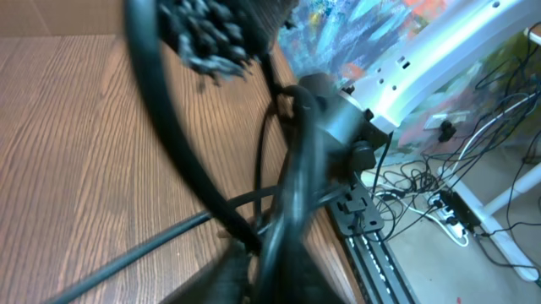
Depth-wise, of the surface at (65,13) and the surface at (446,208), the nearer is the surface at (65,13).
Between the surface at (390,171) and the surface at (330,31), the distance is 37.7 in.
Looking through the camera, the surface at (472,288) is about 45.5 in away.
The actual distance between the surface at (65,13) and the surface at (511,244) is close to 74.3 in.
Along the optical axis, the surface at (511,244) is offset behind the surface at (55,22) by 23.6 in.
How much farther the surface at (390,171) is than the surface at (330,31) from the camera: 26.4 in.
